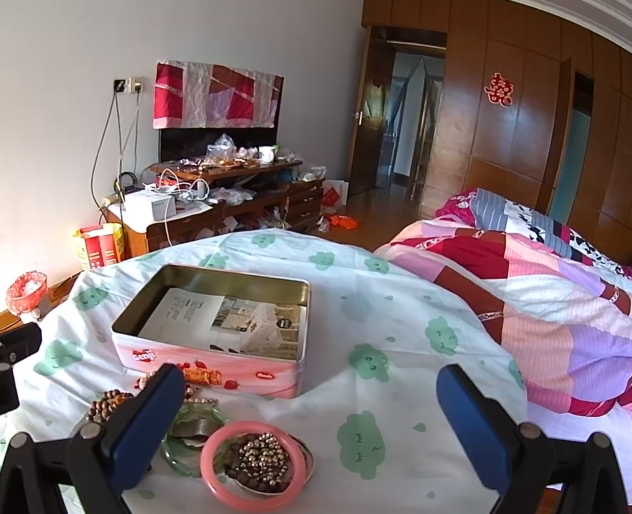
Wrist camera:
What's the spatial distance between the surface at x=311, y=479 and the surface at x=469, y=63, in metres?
3.302 metres.

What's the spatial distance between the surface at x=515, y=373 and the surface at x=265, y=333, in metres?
0.328 metres.

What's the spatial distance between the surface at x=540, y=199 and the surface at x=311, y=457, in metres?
3.092 metres.

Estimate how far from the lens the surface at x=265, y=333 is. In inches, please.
13.6 inches.

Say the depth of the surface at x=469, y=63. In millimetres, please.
2227 millimetres.

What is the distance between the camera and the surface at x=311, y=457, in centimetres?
20.3 centimetres.

